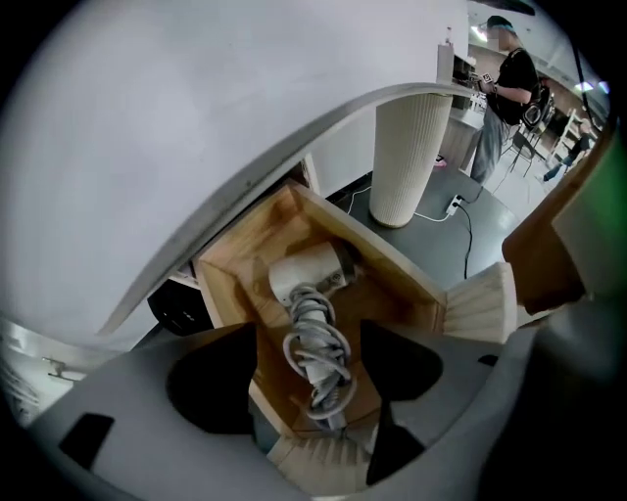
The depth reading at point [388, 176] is 56.9 cm.
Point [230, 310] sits 19.0 cm from the camera.
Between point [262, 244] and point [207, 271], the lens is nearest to point [207, 271].
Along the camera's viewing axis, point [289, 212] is 27.4 cm out.
